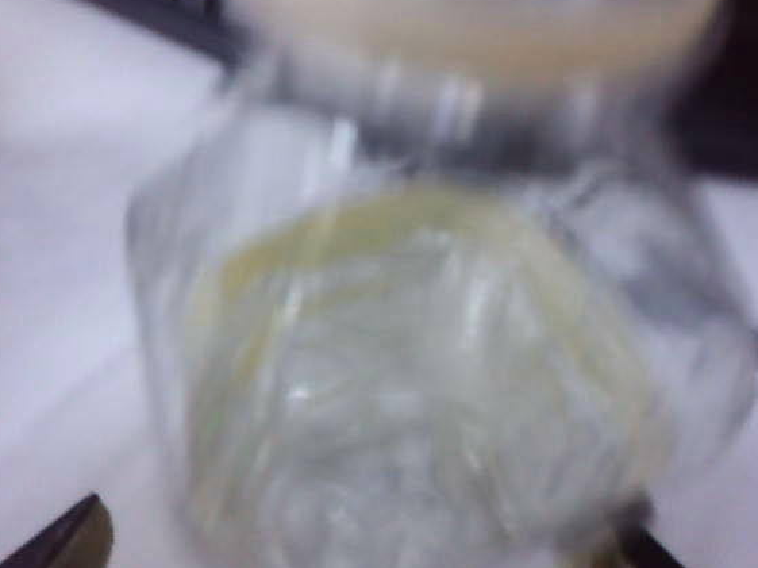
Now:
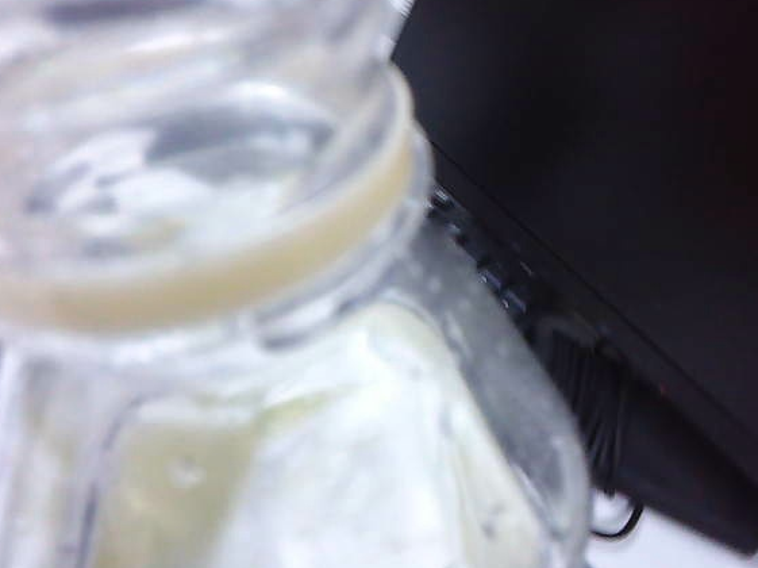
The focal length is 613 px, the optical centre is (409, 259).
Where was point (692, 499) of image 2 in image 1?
[696, 125]
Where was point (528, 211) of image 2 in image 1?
out of view
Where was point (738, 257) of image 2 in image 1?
out of view
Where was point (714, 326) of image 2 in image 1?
out of view
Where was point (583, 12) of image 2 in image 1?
out of view
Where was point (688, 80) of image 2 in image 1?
out of view
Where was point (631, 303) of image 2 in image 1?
out of view
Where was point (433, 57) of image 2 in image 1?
out of view
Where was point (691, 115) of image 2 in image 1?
out of view
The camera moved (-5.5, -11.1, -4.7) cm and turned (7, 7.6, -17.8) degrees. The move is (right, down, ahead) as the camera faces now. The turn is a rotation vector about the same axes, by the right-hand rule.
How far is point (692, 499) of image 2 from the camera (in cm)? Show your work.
Same point in image 1: (696, 125)
Lens distortion: small
With the camera's turn undone = (696, 125) rotated by (-7, -7.6, 17.8) degrees = (615, 281)
Shift in y = 281 − 499 = -218 px
Pixels from centre = 281 − 259 = 22 px
Depth = (focal length × move down − pixels from centre × move ahead) ÷ shift = (613 × (-11.1) − 22 × (-4.7)) ÷ (-218) = (-6804.3 − (-103.4)) ÷ (-218) = -6700.9 ÷ (-218) = 30.7 cm
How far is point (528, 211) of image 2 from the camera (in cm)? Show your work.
Same point in image 1: out of view, so can't triangulate
Depth ≈ 28.1 cm
